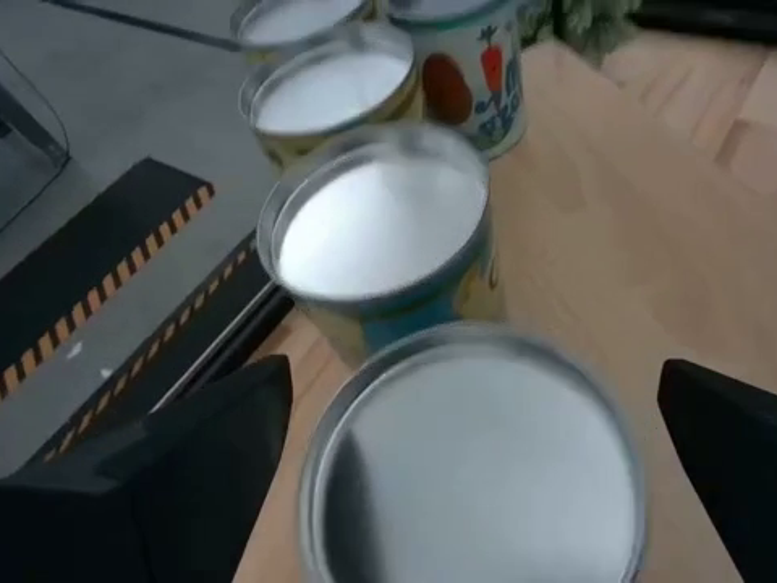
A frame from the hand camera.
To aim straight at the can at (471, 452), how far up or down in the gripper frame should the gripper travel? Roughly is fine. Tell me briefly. About 1cm down.
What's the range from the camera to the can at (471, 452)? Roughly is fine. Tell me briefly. Roughly 10cm.
